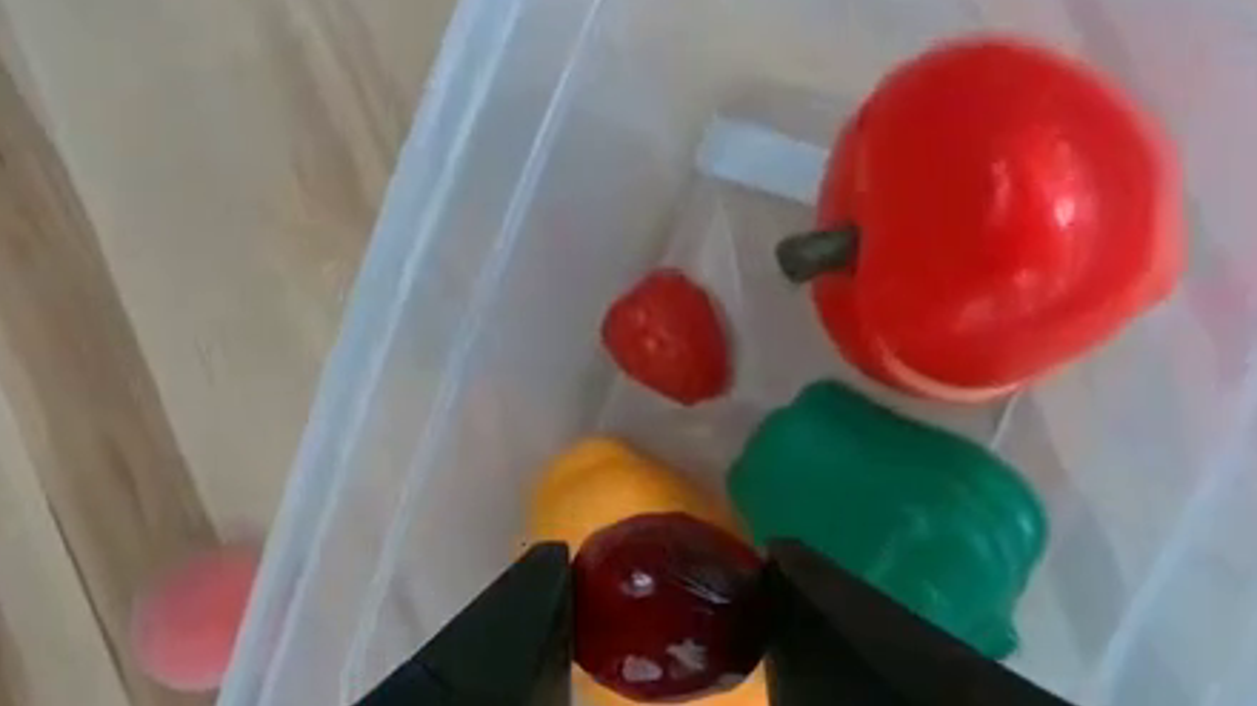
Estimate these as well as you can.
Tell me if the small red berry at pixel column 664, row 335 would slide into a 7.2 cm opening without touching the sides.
Yes
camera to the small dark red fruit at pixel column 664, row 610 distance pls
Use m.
0.097 m
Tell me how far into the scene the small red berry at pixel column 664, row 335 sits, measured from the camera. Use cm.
18.2 cm
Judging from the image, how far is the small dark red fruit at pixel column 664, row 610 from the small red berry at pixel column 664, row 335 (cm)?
9.3 cm
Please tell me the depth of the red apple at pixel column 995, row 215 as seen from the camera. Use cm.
13.5 cm
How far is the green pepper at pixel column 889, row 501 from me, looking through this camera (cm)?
15.4 cm
